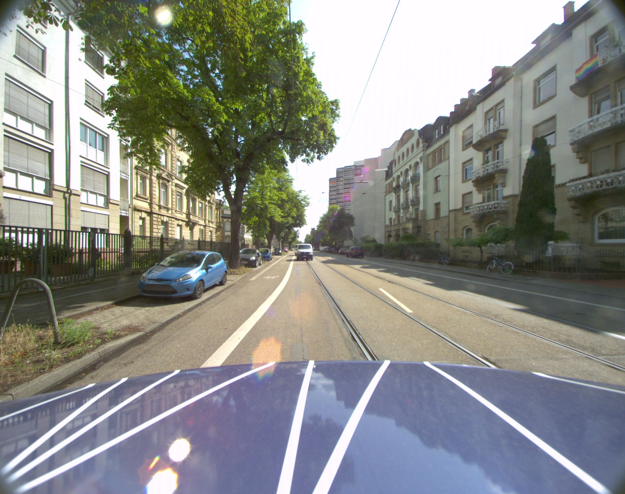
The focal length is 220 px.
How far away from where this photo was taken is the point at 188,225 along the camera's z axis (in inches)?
1113

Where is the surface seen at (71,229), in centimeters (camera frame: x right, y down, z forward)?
(-1477, -107, 1374)

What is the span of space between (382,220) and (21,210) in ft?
170

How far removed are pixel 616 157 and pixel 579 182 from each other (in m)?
1.81

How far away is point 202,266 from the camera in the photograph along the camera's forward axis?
7.60 meters

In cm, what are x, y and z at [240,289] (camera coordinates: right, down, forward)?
(-297, 177, 930)

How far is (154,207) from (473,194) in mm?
31864

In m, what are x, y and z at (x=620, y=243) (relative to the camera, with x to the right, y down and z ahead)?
(17.19, -0.19, 12.47)

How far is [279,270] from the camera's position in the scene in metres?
15.8

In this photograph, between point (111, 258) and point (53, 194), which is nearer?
point (111, 258)

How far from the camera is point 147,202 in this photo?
20.6 m

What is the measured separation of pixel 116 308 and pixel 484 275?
55.4ft

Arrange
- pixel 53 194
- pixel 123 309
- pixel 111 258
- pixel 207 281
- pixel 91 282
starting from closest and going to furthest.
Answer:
1. pixel 123 309
2. pixel 207 281
3. pixel 91 282
4. pixel 111 258
5. pixel 53 194

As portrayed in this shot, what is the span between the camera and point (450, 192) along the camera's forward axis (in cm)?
2635

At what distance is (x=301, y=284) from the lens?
9.87m

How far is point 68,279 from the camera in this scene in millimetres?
7852

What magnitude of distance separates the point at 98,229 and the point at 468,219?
3277cm

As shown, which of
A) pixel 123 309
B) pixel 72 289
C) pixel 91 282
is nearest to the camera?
pixel 123 309

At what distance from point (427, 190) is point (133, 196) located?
3382cm

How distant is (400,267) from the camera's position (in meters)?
17.9

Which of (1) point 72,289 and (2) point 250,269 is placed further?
(2) point 250,269

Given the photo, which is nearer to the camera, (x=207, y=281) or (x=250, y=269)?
(x=207, y=281)

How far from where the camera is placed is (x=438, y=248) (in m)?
26.3
